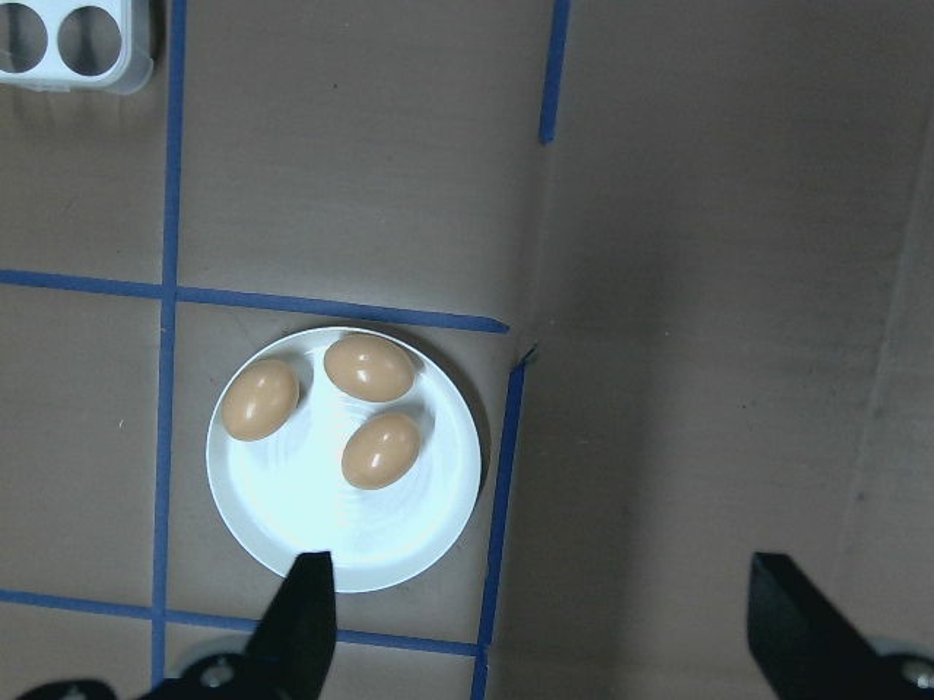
(1) Hooking the small white four-hole egg tray at (47, 28) and towing it leftward across the picture would take it which way, away from the centre or toward the centre?
Solution: Away from the centre.
(2) Which side of the frame, right or left, is free of the brown egg at (260, 400)?
Solution: Right.
(3) If you covered the right half of this photo with your hand, would most of the small white four-hole egg tray at (47, 28) still be visible?
Solution: Yes.
